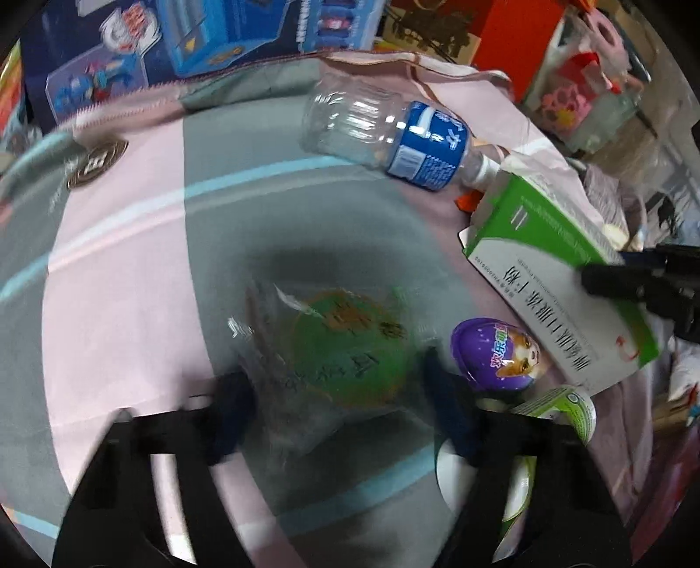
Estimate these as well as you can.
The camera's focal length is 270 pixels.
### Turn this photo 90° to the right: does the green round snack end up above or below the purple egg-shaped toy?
Above.

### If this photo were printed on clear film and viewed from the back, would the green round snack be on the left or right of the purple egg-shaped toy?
Right.

